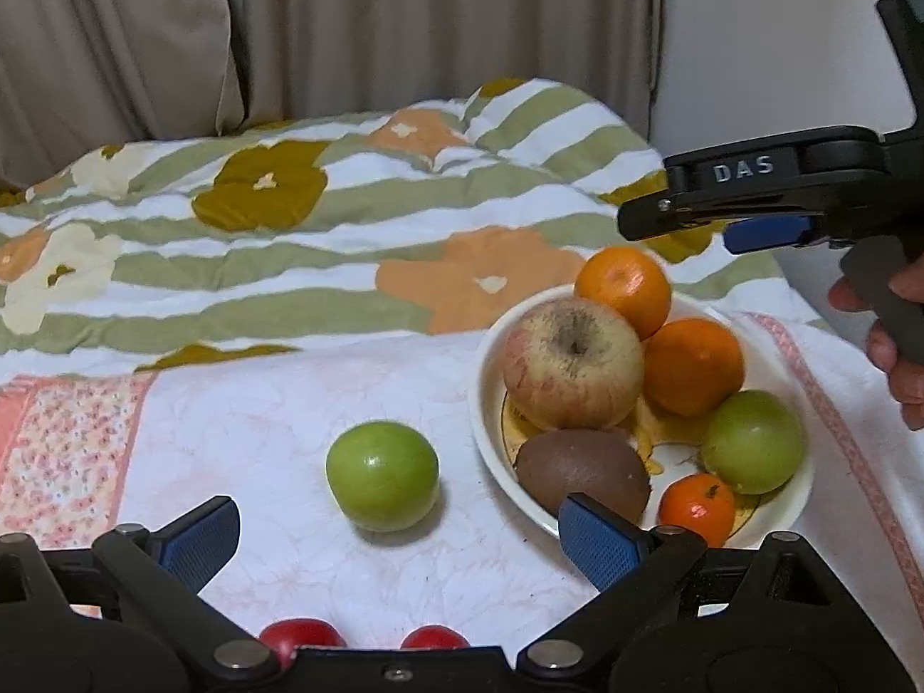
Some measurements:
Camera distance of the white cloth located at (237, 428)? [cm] The white cloth located at (237, 428) sits about 30.5 centimetres away.
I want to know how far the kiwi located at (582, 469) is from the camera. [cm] Somewhere near 22.2 centimetres.
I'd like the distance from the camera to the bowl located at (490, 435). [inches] About 10.0 inches from the camera.
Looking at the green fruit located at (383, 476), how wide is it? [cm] I'd estimate 5.0 centimetres.
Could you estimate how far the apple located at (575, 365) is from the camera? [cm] The depth is 23.6 centimetres.
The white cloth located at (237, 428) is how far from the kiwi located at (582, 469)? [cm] Roughly 19.5 centimetres.
